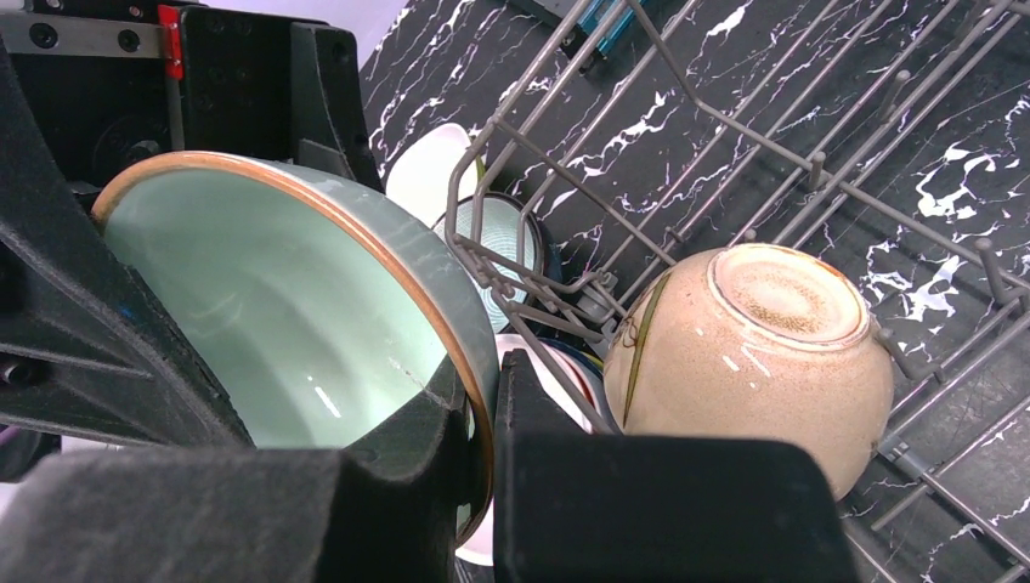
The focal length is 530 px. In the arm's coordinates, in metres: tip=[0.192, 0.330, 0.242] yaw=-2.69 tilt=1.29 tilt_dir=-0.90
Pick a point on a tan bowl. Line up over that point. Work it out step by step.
Tan bowl: at (745, 358)
Going straight down, the gripper lands at: (621, 395)
Offset right in the picture ~ 0.051 m
Offset up in the picture ~ 0.007 m
Picture right, in the arm's axes = (cos(yaw), sin(yaw)) = (cos(-2.69), sin(-2.69)) = (-0.900, -0.436)
Picture up, in the arm's axes = (-sin(yaw), cos(yaw)) = (0.436, -0.900)
Move = offset right * picture right + offset up * picture up = 0.051 * (-0.900, -0.436) + 0.007 * (0.436, -0.900) = (-0.043, -0.029) m
Target = tip + move = (0.192, 0.330) + (-0.043, -0.029) = (0.149, 0.301) m
Length of the move = sqrt((-0.043)**2 + (-0.029)**2) = 0.052 m
Lined up already (within 0.02 m)? 0.052 >= 0.02, so no
